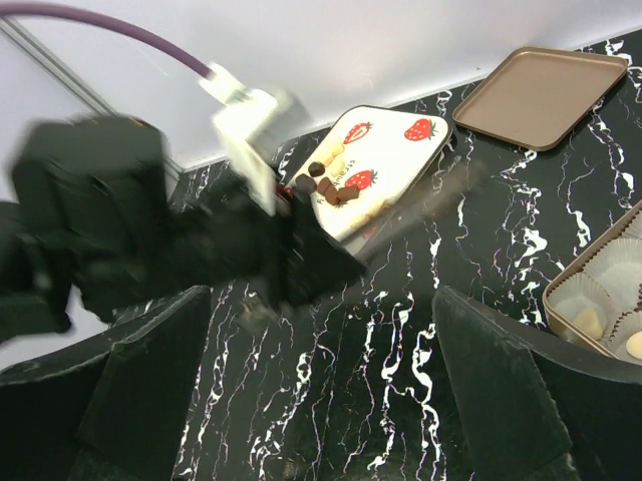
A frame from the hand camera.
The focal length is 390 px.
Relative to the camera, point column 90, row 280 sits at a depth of 220 millimetres.
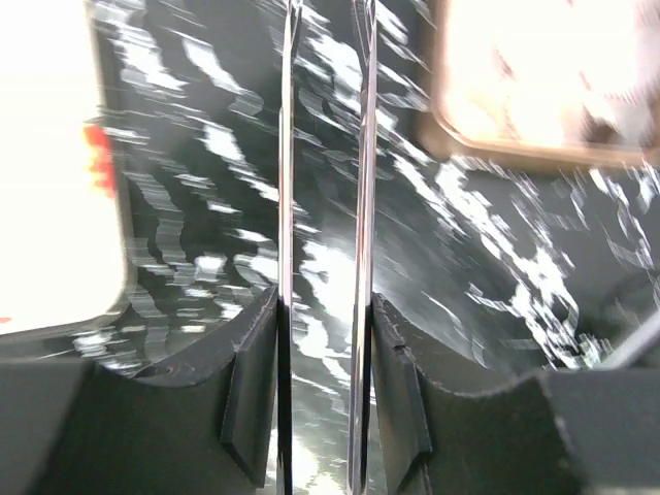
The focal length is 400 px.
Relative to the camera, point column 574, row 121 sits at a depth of 336 millimetres.
